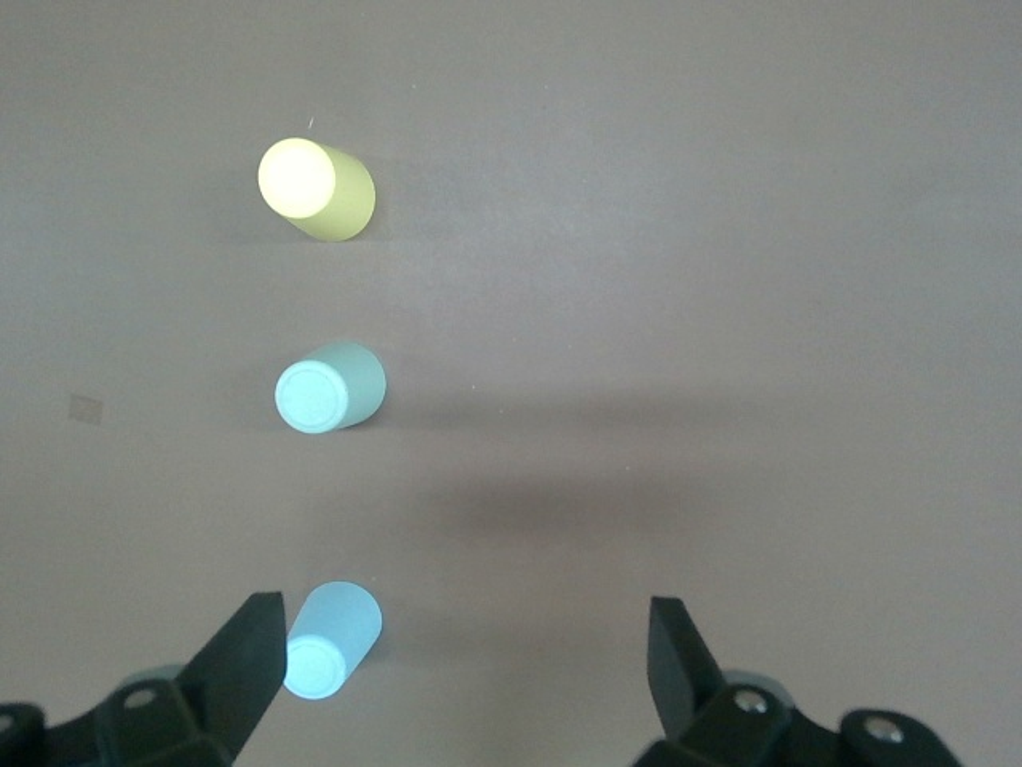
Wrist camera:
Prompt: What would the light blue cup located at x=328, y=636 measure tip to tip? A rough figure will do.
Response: around 11cm

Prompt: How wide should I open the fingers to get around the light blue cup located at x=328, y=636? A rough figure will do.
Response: Around 6cm across.

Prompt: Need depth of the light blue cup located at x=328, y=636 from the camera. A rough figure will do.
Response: Estimated at 50cm.

